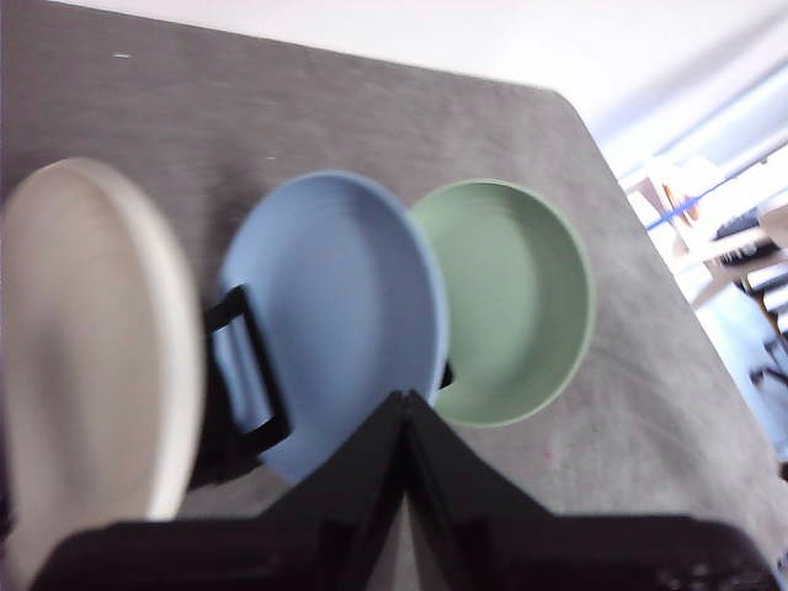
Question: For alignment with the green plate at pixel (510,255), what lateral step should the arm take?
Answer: For the green plate at pixel (510,255): 8.5 cm to the right.

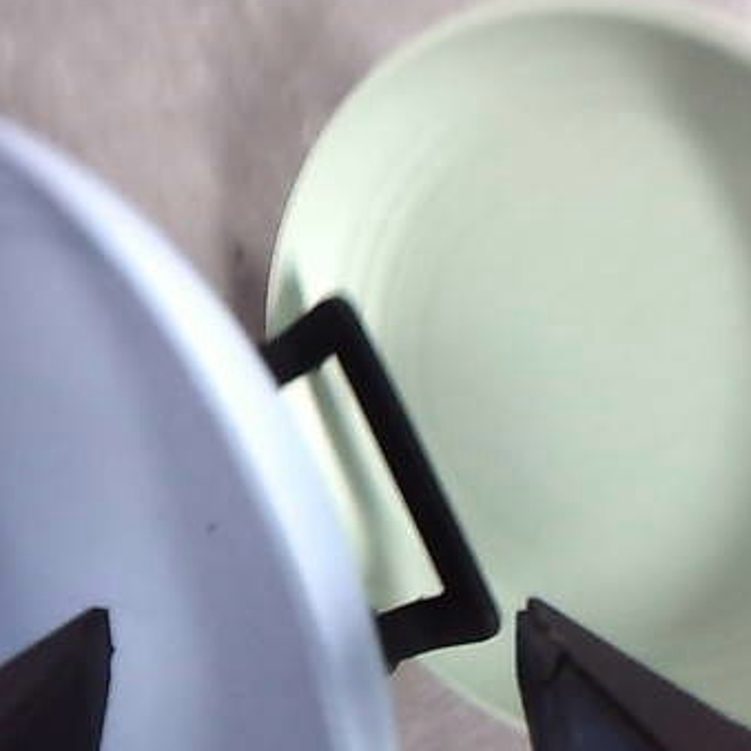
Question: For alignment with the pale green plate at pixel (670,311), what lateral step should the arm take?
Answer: For the pale green plate: 8.5 cm to the right.

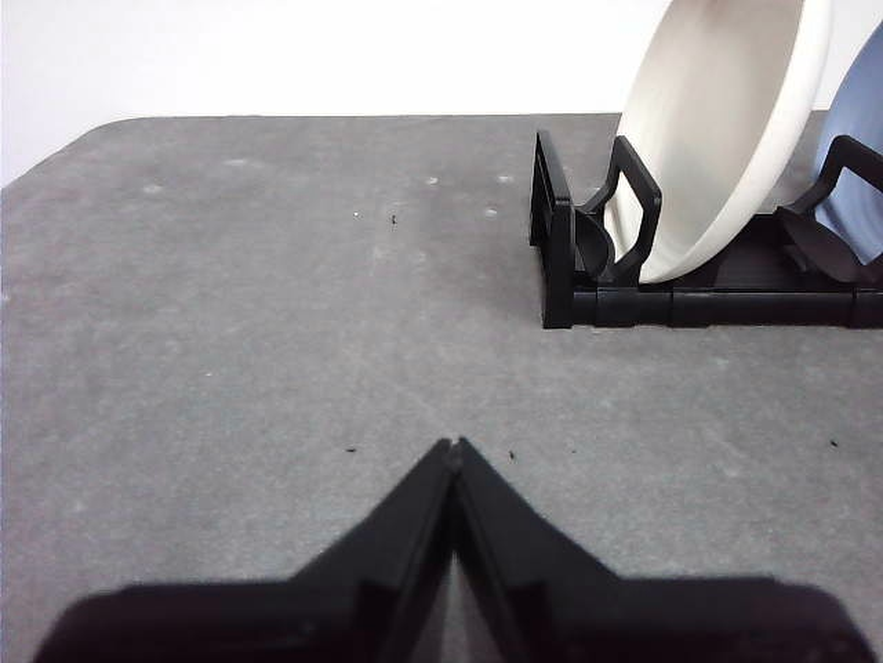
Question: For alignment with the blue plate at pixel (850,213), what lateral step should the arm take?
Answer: For the blue plate: 25.7 cm to the right.

